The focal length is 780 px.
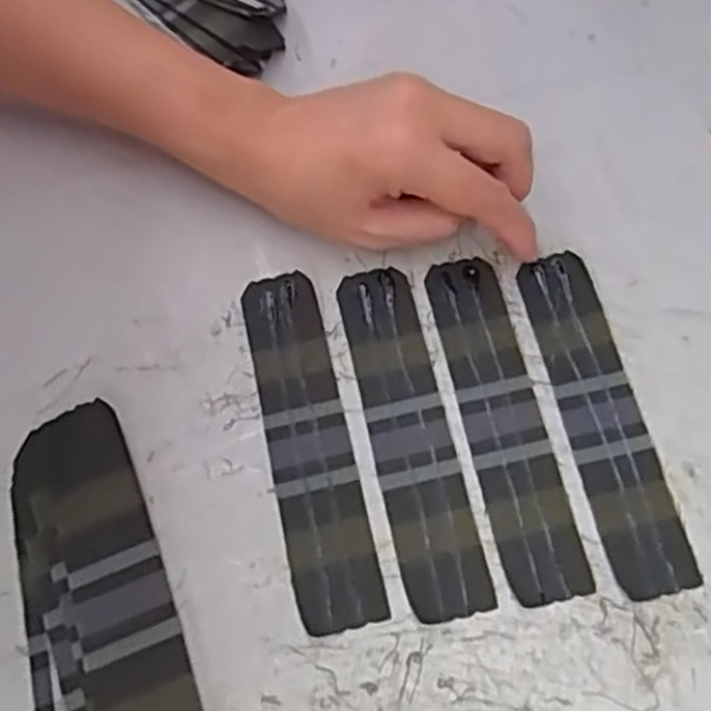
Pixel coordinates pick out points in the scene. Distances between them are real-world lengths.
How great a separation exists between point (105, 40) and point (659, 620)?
0.31 metres

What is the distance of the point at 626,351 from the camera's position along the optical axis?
1.058ft

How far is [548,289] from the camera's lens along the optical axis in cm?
33.3

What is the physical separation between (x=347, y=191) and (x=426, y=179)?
0.106ft

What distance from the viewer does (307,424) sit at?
1.036ft

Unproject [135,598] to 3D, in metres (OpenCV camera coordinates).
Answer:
(-0.076, 0.084, 0.290)

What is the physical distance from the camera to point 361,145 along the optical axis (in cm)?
29.5

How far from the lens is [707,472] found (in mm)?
303

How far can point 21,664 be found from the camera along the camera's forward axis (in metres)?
0.29

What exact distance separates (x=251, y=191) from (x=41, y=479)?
5.37 inches

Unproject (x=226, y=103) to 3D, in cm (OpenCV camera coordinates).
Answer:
(-5.4, -10.6, 32.1)

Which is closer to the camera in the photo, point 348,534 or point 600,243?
point 348,534

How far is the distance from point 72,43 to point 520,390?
0.23 meters

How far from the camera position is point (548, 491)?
30.4 cm

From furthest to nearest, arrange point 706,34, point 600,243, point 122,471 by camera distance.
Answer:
point 706,34 → point 600,243 → point 122,471

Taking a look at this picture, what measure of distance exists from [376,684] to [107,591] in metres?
0.10

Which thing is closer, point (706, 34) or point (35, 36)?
point (35, 36)

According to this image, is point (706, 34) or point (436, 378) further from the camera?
point (706, 34)

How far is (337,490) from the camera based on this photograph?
1.006 ft

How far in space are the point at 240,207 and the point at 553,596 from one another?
8.05 inches

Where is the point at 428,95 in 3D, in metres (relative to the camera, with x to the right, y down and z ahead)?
(0.029, -0.104, 0.303)

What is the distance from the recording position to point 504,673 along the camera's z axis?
284mm

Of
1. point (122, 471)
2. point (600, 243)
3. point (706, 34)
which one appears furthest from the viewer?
point (706, 34)
